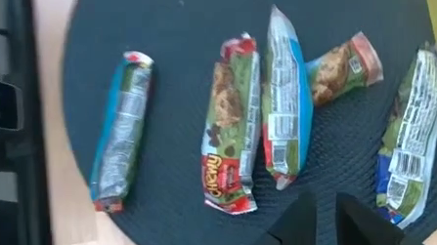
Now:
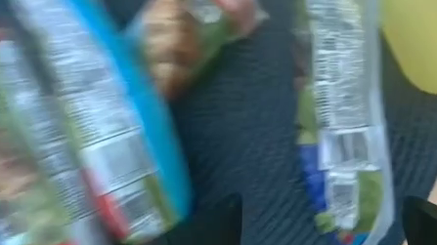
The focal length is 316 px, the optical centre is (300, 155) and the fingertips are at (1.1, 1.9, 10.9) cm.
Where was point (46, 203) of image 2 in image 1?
[237, 135]
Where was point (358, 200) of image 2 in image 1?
[404, 195]
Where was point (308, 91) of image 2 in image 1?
[396, 124]
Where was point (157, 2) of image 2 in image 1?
[332, 54]
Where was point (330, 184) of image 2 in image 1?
[391, 180]
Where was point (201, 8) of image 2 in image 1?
[355, 64]
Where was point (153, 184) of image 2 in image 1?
[293, 146]
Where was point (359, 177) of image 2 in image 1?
[409, 182]
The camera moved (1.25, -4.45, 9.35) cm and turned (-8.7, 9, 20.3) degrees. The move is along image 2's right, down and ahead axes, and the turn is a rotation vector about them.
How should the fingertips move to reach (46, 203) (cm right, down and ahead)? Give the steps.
Match in image 1: (237, 135)
Lens distortion: small
Without the rotation = (237, 135) rotated by (8.7, -9, -20.3) degrees = (171, 119)
Disparity in x = 171 − 46 = 125 px
Pixels from centre = 171 − 300 = -129 px
Depth = (focal length × move right − pixels from centre × move ahead) ÷ disparity = (316 × 1.25 − (-129) × 9.35) ÷ 125 = (395 − (-1206.15)) ÷ 125 = 1601.15 ÷ 125 = 12.8 cm
Right of the camera ≈ -10.5 cm
Down from the camera ≈ 2.0 cm
Offset = (right, down, depth) − fingertips = (-10.5, 2.0, 12.8) − (1.1, 1.9, 10.9) = (-11.6, 0.1, 1.9) cm
Between the fingers? no
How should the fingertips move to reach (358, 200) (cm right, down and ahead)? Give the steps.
Match in image 1: (404, 195)
Lens distortion: small
Without the rotation = (404, 195) rotated by (8.7, -9, -20.3) degrees = (351, 119)
Disparity in y = 119 − 200 = -81 px
Pixels from centre = 119 − 155 = -36 px
Depth = (focal length × move down − pixels from centre × move ahead) ÷ disparity = (316 × (-4.45) − (-36) × 9.35) ÷ (-81) = (-1406.2 − (-336.6)) ÷ (-81) = -1069.6 ÷ (-81) = 13.2 cm
Right of the camera = (x − centre x) × depth ÷ focal length = (358 − 300) × 13.2 ÷ 316 = 2.4 cm
Down from the camera = (y − centre y) × depth ÷ focal length = (200 − 155) × 13.2 ÷ 316 = 1.9 cm
Offset = (right, down, depth) − fingertips = (2.4, 1.9, 13.2) − (1.1, 1.9, 10.9) = (1.3, 0.0, 2.3) cm
Between the fingers? no
